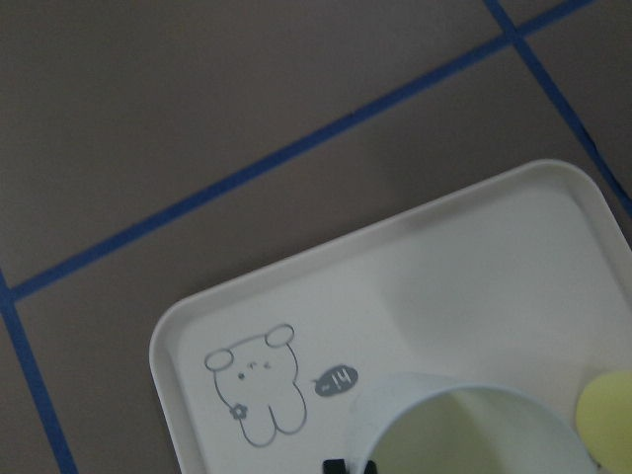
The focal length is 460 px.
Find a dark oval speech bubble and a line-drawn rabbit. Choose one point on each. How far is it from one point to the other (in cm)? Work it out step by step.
Dark oval speech bubble: pixel (336, 379), depth ≈ 28.9 cm
Line-drawn rabbit: pixel (252, 386), depth ≈ 28.9 cm
Offset in the image plane ≈ 5.3 cm
Depth offset = 28.9 - 28.9 = 0.0 cm
Distance = √(offset in the image plane² + depth offset²) = √(5.3² + 0.0²) = 5.3 cm
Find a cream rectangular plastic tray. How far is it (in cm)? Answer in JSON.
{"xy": [474, 277], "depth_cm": 30.0}
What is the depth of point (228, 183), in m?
0.318
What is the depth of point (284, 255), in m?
0.307
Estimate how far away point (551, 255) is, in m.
0.302
